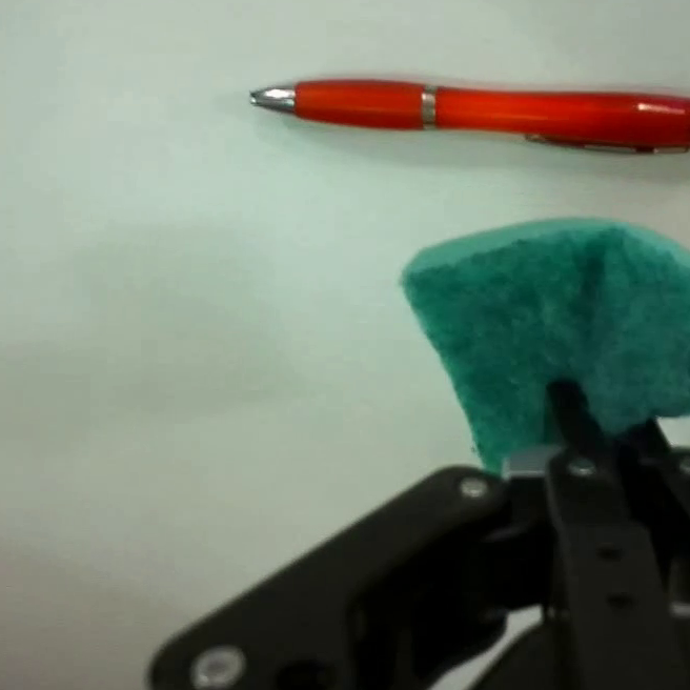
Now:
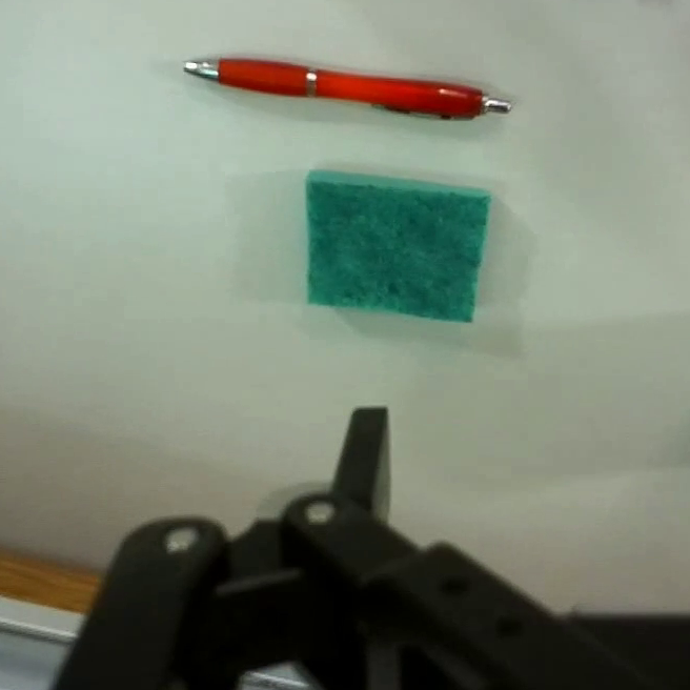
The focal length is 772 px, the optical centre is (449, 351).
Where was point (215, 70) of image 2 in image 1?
[291, 100]
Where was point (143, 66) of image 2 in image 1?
[200, 101]
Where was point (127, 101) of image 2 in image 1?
[181, 152]
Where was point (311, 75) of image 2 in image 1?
[429, 95]
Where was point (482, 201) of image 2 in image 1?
out of view
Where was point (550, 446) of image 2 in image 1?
out of view
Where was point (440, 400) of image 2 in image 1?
hidden
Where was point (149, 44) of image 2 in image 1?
[207, 69]
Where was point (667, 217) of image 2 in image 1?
out of view
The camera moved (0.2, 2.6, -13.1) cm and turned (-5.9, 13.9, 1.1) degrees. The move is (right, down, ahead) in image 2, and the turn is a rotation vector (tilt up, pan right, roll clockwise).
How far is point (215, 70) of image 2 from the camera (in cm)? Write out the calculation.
Same point in image 1: (291, 100)
Lens distortion: small
Corrected for the turn = (291, 100) rotated by (5.9, -13.9, -1.1) degrees = (63, -13)
Parallax in x = 63 - 215 = -152 px
Pixels from centre = 63 - 449 = -386 px
Depth = (focal length × move right - pixels from centre × move ahead) / parallax = (772 × 0.2 - (-386) × (-13.1)) / (-152) = (154.4 - 5056.6) / (-152) = -4902.2 / (-152) = 32.3 cm
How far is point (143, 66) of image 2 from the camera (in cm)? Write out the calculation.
Same point in image 1: (200, 101)
Lens distortion: small
Corrected for the turn = (200, 101) rotated by (5.9, -13.9, -1.1) degrees = (-53, -21)
Parallax in x = -53 - 143 = -196 px
Pixels from centre = -53 - 449 = -502 px
Depth = (focal length × move right - pixels from centre × move ahead) / parallax = (772 × 0.2 - (-502) × (-13.1)) / (-196) = (154.4 - 6576.2) / (-196) = -6421.8 / (-196) = 32.8 cm
